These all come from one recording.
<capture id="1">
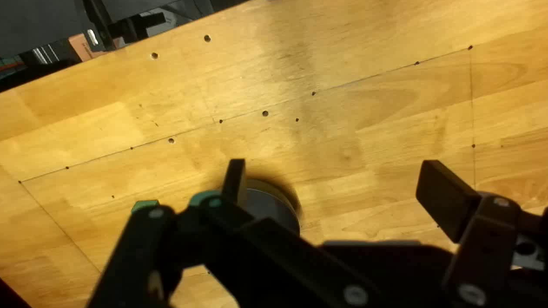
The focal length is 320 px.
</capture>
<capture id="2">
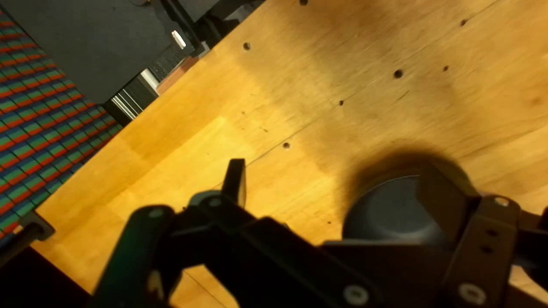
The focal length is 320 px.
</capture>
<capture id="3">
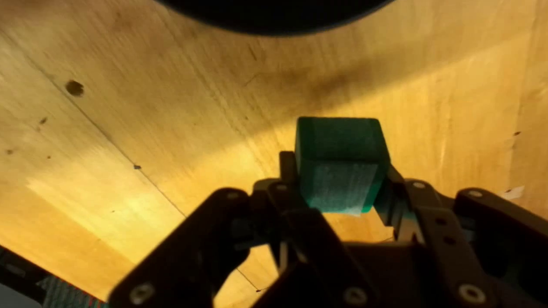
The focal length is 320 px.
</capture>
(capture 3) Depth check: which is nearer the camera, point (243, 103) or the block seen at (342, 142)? The block seen at (342, 142) is nearer.
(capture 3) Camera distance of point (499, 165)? 327 mm, roughly.
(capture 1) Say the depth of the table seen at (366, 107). Depth: 433 mm.
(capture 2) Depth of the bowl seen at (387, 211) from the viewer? I'd say 448 mm.
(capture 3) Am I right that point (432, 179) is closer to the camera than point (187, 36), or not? no
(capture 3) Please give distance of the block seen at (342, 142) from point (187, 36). The distance is about 126 mm.
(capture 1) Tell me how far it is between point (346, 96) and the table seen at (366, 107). Estimated: 31 mm.
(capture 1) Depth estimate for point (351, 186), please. 492 mm or so.
